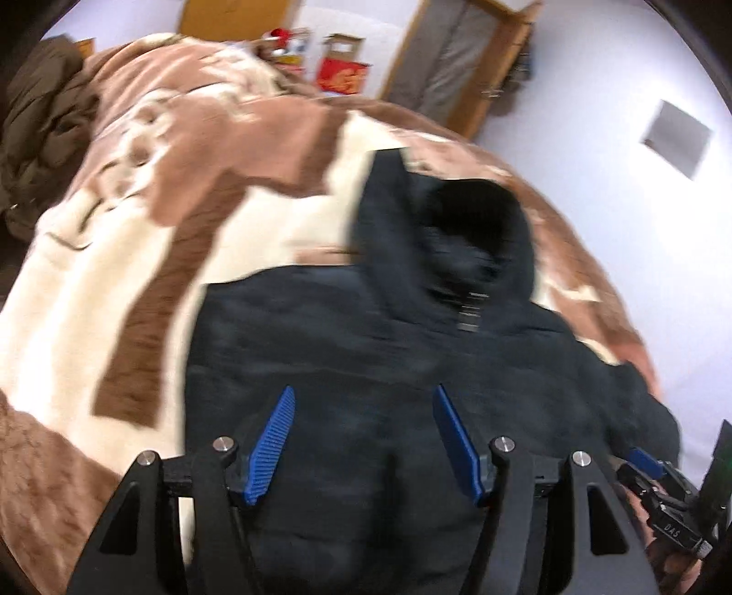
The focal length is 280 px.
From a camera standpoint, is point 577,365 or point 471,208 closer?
point 577,365

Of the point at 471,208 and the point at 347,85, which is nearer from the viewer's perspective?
the point at 471,208

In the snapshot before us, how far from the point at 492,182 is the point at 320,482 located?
39.7 centimetres

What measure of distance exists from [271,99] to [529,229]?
0.495 meters

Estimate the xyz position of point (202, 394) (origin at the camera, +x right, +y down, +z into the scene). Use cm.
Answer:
(-10.1, 5.0, 15.3)

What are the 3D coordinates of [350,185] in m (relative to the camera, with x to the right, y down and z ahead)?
(-0.020, -0.217, 0.437)

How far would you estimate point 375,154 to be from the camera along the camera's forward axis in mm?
305

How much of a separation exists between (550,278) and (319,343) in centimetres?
53.8

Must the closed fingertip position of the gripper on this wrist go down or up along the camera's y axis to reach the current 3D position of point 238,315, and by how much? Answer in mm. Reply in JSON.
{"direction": "up", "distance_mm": 34}

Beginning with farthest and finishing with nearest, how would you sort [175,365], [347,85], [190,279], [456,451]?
[347,85]
[190,279]
[175,365]
[456,451]

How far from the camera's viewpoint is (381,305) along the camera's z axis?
0.838 feet

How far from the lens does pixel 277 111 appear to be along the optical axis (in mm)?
393

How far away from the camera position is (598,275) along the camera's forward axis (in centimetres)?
54.9

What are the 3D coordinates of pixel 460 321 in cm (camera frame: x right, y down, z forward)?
(10.2, 0.7, 28.0)

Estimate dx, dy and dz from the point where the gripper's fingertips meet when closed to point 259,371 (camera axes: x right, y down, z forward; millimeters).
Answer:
(-64, 1, 36)

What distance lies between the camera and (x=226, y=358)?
0.543 ft

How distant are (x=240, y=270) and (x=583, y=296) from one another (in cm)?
65.8

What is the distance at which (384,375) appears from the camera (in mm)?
186

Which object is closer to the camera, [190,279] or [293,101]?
[190,279]

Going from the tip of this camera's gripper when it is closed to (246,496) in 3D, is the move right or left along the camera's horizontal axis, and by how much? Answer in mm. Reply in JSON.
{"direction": "left", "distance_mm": 30}

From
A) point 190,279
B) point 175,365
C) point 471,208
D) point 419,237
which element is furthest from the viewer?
point 471,208

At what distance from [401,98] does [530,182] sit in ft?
5.228

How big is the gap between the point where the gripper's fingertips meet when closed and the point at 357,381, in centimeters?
4.9

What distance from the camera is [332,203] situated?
14.86 inches

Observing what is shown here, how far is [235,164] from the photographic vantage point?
1.179 feet

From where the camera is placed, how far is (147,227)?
25.2 cm

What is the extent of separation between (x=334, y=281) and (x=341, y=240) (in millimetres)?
118
